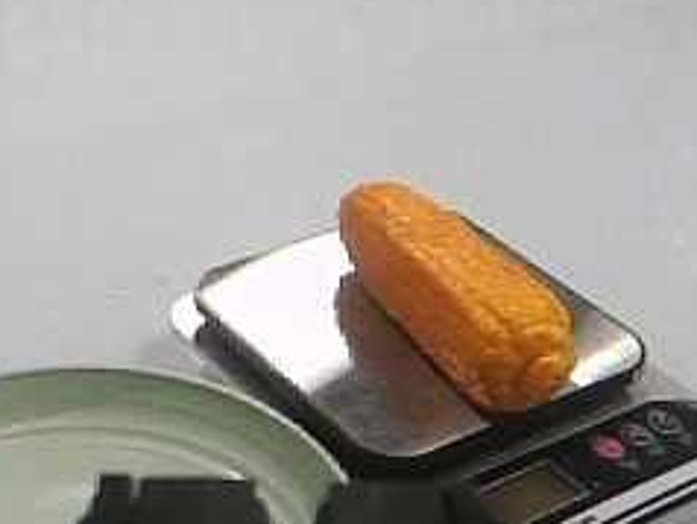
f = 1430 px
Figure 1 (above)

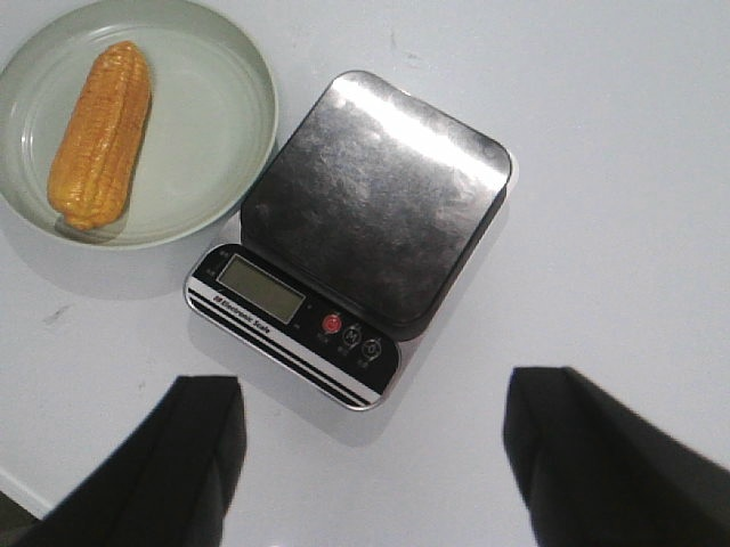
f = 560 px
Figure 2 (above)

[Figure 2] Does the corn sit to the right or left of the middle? left
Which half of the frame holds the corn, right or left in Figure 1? right
